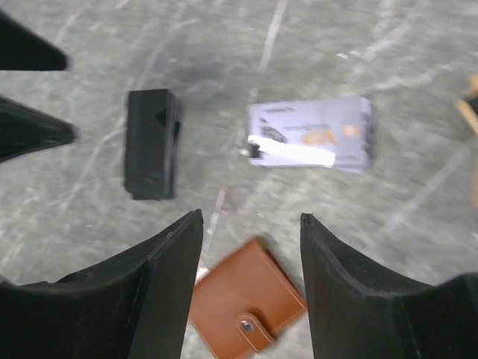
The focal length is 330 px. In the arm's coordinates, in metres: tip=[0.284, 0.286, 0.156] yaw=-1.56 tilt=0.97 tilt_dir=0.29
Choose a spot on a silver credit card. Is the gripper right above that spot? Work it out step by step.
Silver credit card: at (310, 134)
Where the gripper would land: (317, 206)
Gap right in the picture ≈ -0.001 m
Gap up in the picture ≈ 0.061 m
Picture right, in the arm's axes = (cos(yaw), sin(yaw)) = (cos(-1.56), sin(-1.56)) = (0.011, -1.000)
Picture up, in the arm's axes = (-sin(yaw), cos(yaw)) = (1.000, 0.011)
Move = gap right × picture right + gap up × picture up = -0.001 × (0.011, -1.000) + 0.061 × (1.000, 0.011) = (0.061, 0.002) m
Goal = tip + move = (0.284, 0.286) + (0.061, 0.002) = (0.345, 0.288) m
Distance to move = √(0.061² + 0.002²) = 0.061 m
Lined up (within 0.02 m)? 0.061 ≥ 0.02, so no
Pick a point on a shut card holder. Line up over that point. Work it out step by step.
Shut card holder: at (246, 300)
Where the gripper would land: (317, 206)
Gap right in the picture ≈ -0.062 m
Gap up in the picture ≈ -0.083 m
Picture right, in the arm's axes = (cos(yaw), sin(yaw)) = (cos(-1.56), sin(-1.56)) = (0.011, -1.000)
Picture up, in the arm's axes = (-sin(yaw), cos(yaw)) = (1.000, 0.011)
Move = gap right × picture right + gap up × picture up = -0.062 × (0.011, -1.000) + (-0.083) × (1.000, 0.011) = (-0.084, 0.061) m
Goal = tip + move = (0.284, 0.286) + (-0.084, 0.061) = (0.200, 0.347) m
Distance to move = √((-0.084)² + 0.061²) = 0.104 m
Lined up already (within 0.02 m)? 0.104 ≥ 0.02, so no
